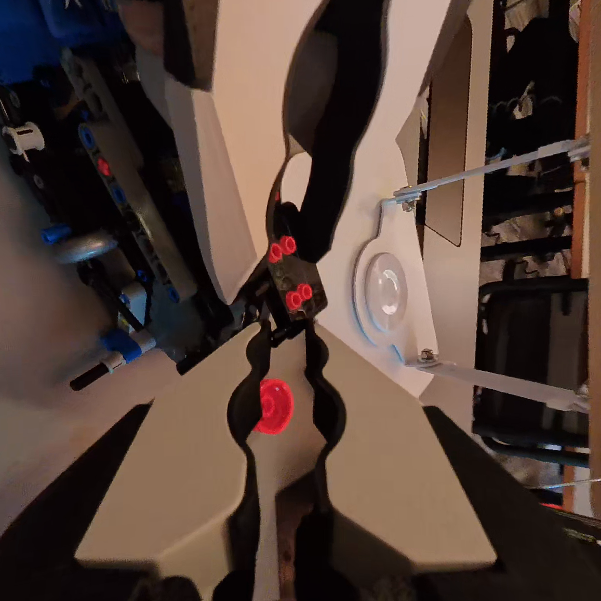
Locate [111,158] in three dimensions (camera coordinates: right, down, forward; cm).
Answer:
(-5.4, -3.8, 12.4)

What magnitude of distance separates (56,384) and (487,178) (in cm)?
224.8

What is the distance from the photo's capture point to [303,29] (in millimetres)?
94

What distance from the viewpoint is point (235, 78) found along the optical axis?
8.9 cm

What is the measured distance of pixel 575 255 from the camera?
143.6 cm

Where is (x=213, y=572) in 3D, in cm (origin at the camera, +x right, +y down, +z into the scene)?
(-1.5, 4.7, 6.4)

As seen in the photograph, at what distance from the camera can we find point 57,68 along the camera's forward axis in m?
0.132

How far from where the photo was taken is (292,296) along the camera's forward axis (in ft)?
0.442

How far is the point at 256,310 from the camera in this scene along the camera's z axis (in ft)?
0.439

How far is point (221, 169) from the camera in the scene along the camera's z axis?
9.9 cm

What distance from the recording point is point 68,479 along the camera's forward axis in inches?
2.75

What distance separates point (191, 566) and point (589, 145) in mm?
244

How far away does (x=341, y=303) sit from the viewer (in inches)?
11.97

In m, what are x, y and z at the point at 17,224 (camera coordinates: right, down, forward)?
(-0.105, -0.026, 0.156)
